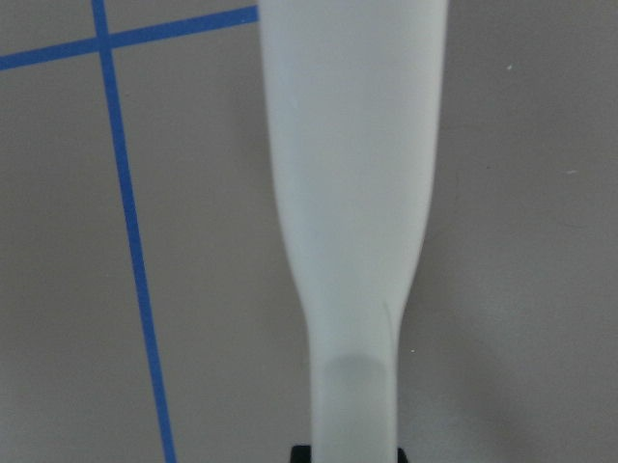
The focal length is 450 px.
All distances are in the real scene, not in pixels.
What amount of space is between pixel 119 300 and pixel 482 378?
0.275 metres

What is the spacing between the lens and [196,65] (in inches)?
12.20

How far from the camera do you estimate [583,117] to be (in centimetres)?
26.6

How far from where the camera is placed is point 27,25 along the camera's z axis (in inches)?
13.04

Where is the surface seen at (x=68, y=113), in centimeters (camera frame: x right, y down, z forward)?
(-18.2, -8.8, 33.6)

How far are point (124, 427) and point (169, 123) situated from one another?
0.251 metres

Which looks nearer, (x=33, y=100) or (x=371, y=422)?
(x=371, y=422)

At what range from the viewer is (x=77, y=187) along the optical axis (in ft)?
1.129

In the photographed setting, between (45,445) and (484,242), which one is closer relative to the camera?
(484,242)

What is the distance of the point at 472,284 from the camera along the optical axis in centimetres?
29.4

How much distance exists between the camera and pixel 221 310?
33.4 cm

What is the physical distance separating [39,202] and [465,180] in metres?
0.322

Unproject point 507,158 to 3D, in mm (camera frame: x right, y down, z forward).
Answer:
(123, -45, 278)

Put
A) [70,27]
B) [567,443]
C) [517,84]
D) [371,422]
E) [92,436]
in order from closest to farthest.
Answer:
[371,422] → [517,84] → [567,443] → [70,27] → [92,436]

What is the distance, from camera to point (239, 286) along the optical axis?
12.94 inches

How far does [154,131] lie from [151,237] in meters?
0.079

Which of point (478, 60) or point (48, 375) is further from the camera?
point (48, 375)

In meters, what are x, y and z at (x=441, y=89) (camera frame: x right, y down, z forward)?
(0.082, -0.088, 0.279)

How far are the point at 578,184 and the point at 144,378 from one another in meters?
0.342

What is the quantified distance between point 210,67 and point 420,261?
0.196 meters

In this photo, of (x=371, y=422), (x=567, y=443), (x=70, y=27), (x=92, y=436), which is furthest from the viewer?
(x=92, y=436)

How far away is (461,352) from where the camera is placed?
11.90 inches

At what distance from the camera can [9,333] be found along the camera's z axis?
380 millimetres
